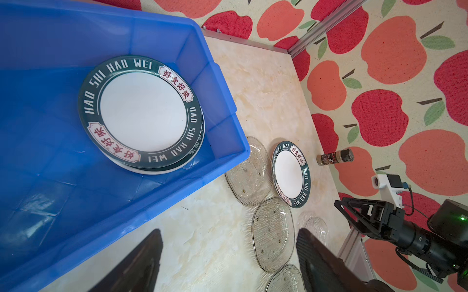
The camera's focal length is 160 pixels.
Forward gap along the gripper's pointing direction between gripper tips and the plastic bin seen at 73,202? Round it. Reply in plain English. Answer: The along-axis distance from the fingertips to the plastic bin works out to 10 centimeters.
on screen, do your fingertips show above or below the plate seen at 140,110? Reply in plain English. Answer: The fingertips appear below the plate seen at 140,110 in the camera image.
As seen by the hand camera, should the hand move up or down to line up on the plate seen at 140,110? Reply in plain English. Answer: In the gripper's camera frame, the direction toward the plate seen at 140,110 is up.
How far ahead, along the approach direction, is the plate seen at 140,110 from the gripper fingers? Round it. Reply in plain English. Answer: Looking down the gripper's axis, the fingertips are behind the plate seen at 140,110 by 21 centimeters.
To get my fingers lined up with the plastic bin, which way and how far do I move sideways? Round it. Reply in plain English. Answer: The side-to-side move that centers the gripper on the plastic bin is 20 centimeters left.
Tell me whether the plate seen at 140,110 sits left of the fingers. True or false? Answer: True.
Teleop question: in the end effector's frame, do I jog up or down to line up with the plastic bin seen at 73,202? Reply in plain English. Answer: For pointing at the plastic bin seen at 73,202, the required vertical shift in the gripper's frame is down.
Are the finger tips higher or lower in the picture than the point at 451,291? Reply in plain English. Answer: The finger tips are higher in the picture.
